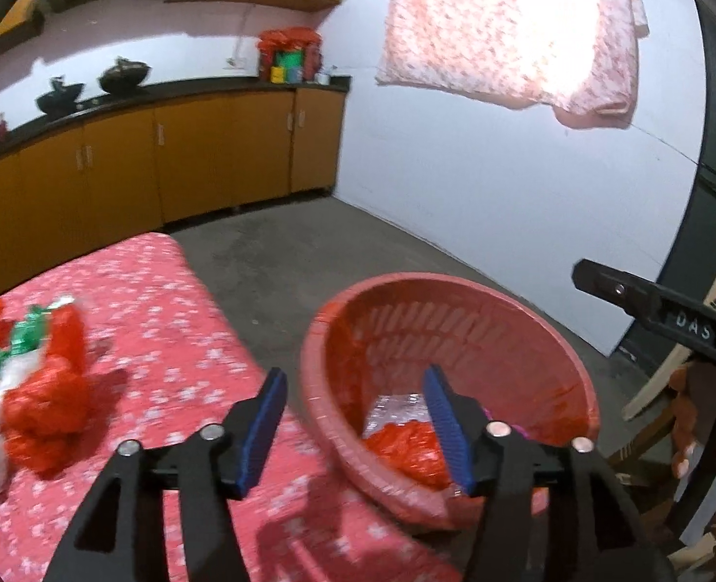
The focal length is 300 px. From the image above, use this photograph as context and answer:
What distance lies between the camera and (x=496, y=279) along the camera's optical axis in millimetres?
1344

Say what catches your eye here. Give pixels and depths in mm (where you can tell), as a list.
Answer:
- pink cloth (514, 42)
- red slatted trash basket (455, 296): 352 mm
- red flowered cloth (172, 321): 232 mm

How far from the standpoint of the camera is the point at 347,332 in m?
0.292

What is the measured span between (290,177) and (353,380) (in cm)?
166.8

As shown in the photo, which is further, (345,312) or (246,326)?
(246,326)

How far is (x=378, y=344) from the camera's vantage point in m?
0.360

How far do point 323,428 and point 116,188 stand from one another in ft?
5.049

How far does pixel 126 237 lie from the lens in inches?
46.94

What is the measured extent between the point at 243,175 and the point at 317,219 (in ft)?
1.641

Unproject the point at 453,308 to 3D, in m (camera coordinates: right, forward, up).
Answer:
(0.119, 0.361, -0.022)

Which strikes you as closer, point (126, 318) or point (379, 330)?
point (126, 318)

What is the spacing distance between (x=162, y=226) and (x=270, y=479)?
1602 millimetres

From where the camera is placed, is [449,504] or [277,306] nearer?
[449,504]

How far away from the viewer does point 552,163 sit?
950 mm

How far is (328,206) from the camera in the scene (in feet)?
6.194

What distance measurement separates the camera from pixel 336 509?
0.438 ft

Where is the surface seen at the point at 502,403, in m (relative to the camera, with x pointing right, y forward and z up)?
(0.184, 0.334, -0.143)

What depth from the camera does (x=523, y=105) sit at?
932 millimetres
